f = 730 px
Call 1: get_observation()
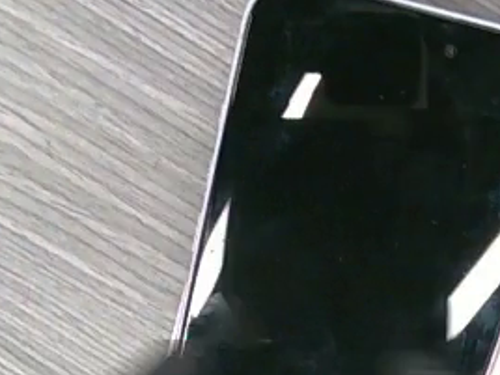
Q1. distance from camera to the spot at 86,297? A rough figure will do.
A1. 202 mm

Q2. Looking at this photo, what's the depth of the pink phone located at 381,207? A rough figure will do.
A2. 166 mm

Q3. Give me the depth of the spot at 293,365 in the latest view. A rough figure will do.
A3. 176 mm

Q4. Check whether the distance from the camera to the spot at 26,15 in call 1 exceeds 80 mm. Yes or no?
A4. Yes

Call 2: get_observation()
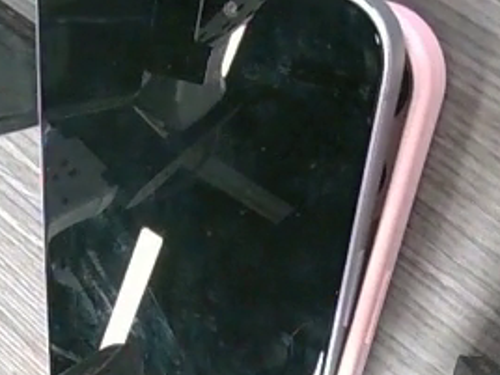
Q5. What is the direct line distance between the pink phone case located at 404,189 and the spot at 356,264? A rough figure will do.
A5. 16 mm

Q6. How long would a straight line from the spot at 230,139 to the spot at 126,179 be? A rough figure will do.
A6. 29 mm

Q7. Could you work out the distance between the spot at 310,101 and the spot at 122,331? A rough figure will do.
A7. 77 mm

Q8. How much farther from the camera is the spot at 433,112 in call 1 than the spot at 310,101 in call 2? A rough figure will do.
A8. 31 mm

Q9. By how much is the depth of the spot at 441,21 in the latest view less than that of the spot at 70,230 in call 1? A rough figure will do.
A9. 66 mm

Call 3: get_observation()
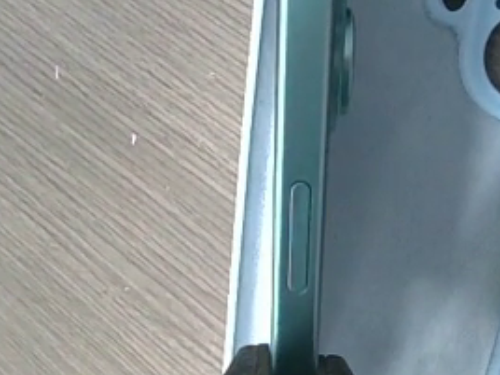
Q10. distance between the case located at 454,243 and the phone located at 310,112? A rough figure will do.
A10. 71 mm

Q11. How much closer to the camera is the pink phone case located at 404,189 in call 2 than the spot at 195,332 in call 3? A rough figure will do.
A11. 87 mm

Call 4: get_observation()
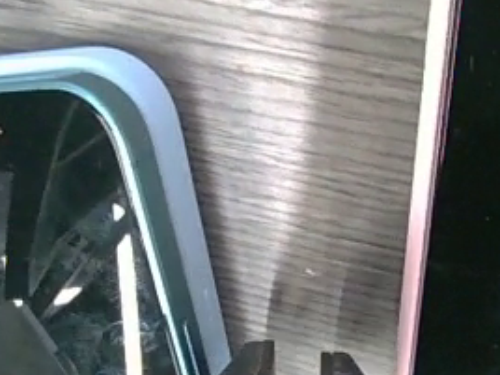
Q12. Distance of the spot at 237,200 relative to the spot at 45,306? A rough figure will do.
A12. 47 mm

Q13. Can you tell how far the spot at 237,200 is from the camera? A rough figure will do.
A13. 146 mm

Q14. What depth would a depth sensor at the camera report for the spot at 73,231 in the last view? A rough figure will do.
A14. 146 mm

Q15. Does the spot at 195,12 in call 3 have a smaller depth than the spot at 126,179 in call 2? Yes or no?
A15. No

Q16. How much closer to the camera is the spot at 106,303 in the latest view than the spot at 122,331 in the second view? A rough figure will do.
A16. 23 mm

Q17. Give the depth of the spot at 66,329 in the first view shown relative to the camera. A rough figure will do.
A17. 204 mm

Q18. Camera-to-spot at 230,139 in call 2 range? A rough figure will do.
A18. 140 mm

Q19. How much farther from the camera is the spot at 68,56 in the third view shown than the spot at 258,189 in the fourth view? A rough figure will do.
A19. 82 mm

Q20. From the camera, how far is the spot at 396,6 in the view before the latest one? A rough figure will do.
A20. 158 mm

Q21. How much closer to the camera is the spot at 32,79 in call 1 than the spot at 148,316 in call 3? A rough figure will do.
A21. 34 mm

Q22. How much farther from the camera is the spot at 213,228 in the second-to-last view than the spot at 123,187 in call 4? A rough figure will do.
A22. 69 mm

